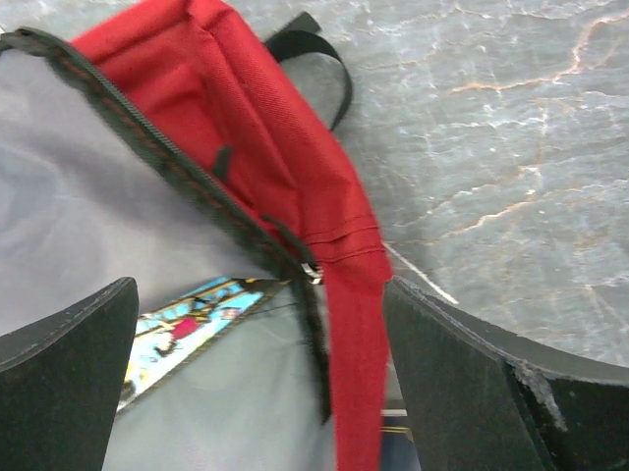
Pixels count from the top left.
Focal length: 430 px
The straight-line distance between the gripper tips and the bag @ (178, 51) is 7.4 inches.
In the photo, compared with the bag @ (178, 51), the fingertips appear lower.
